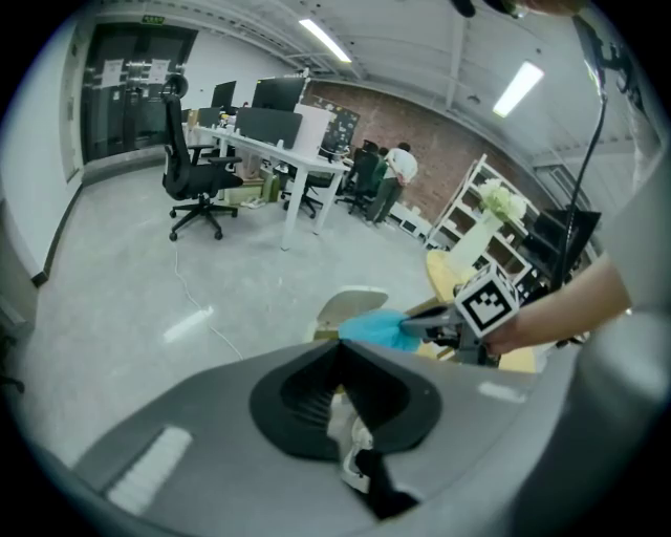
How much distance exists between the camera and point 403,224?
3123 mm

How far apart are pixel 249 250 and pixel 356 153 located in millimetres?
2176

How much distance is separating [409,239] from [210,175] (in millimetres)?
3047

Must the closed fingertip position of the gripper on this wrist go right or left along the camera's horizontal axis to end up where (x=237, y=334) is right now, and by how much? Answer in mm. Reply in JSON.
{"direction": "left", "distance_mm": 520}

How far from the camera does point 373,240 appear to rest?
215.3 cm

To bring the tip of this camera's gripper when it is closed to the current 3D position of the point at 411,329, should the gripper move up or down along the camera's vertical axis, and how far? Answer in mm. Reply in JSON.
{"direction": "down", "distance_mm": 75}

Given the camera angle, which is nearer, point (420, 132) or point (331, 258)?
point (331, 258)

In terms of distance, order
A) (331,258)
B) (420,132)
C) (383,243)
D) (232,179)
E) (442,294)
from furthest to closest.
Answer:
(420,132)
(383,243)
(331,258)
(232,179)
(442,294)

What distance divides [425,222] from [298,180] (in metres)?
3.090

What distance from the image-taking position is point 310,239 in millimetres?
1598

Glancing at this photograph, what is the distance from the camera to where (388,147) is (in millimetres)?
2942

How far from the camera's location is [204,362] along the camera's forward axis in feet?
1.734

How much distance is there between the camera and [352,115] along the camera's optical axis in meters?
0.863

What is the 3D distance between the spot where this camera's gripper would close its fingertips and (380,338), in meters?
0.188

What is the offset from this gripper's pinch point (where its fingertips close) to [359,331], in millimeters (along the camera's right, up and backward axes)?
(35, -83, -167)

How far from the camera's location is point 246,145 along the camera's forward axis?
1034 mm

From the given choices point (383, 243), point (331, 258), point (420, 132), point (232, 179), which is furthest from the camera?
point (420, 132)

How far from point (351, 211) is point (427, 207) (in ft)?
5.941

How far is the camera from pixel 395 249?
88.49 inches

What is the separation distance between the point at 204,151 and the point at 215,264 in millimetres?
2321

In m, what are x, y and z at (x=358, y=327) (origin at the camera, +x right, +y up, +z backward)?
(0.042, -0.131, -0.283)

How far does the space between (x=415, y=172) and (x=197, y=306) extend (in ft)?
9.043

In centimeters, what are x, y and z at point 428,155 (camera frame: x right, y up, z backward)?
(191.4, 214.3, -265.8)

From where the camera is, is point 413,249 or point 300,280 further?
point 413,249

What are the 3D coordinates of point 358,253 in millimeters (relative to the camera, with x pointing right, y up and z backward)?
(245, 63, -1741)

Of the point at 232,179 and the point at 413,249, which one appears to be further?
the point at 413,249

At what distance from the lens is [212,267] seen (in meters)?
0.907
